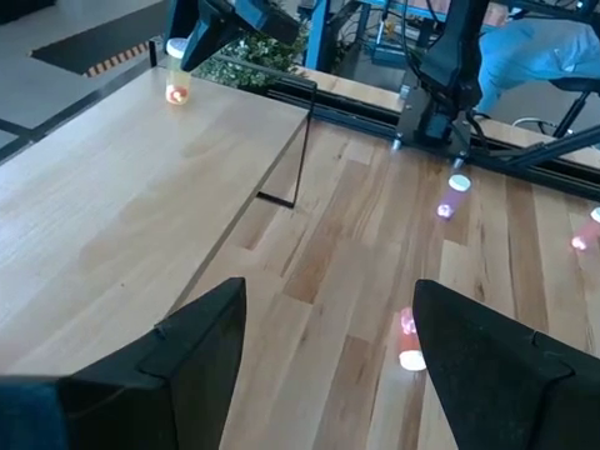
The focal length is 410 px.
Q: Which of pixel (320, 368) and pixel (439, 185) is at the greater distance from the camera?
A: Pixel (439, 185) is further away.
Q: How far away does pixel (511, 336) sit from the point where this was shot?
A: Maybe 0.072 meters.
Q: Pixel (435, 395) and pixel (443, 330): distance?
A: Close to 0.347 meters.
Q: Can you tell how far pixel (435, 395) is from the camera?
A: Roughly 0.389 meters from the viewpoint.
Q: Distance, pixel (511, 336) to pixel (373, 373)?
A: ~0.352 meters
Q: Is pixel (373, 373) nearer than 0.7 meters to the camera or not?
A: yes
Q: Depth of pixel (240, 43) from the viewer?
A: 0.543 meters from the camera.
